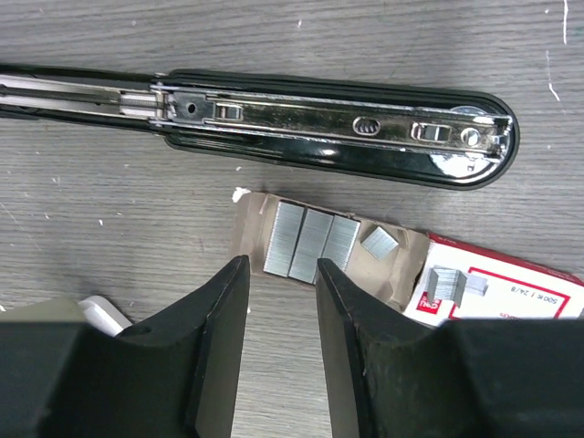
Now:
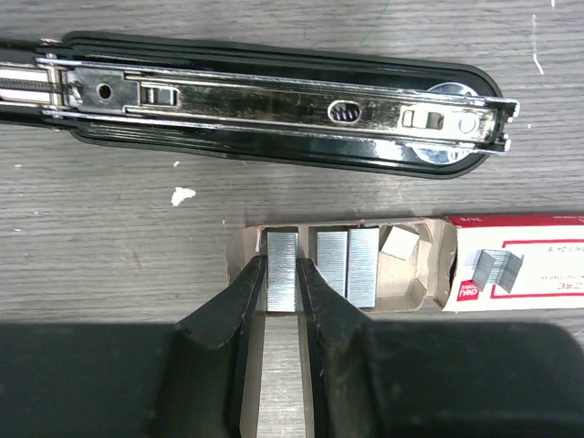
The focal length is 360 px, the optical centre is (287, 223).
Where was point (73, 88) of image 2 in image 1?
[171, 106]
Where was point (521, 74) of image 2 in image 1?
[537, 101]
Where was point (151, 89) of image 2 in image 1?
[224, 107]
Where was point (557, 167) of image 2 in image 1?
[580, 186]
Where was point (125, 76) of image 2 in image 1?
[206, 97]
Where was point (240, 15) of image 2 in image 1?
[295, 56]
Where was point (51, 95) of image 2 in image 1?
[156, 110]
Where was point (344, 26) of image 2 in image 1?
[376, 62]
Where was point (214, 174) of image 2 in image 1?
[267, 178]
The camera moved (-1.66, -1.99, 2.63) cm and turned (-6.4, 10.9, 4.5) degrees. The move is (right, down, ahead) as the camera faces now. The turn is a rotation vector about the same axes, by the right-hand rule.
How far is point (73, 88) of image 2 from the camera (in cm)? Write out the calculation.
Match in image 1: (171, 106)
Lens distortion: small
Without the rotation = (171, 106) rotated by (6.4, -10.9, -4.5) degrees = (70, 60)
Parallax in y = 60 - 88 = -28 px
Pixels from centre = 60 - 223 = -163 px
Depth = (focal length * move down - pixels from centre * move ahead) / parallax = (360 * (-1.99) - (-163) * 2.63) / (-28) = (-716.4 - (-428.69)) / (-28) = -287.71 / (-28) = 10.3 cm
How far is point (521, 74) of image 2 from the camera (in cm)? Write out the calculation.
Match in image 1: (537, 101)
Lens distortion: small
Without the rotation = (537, 101) rotated by (6.4, -10.9, -4.5) degrees = (444, 54)
Parallax in x = 444 - 521 = -77 px
Pixels from centre = 444 - 287 = 157 px
Depth = (focal length * move right - pixels from centre * move ahead) / parallax = (360 * (-1.66) - 157 * 2.63) / (-77) = (-597.6 - 412.91) / (-77) = -1010.51 / (-77) = 13.1 cm
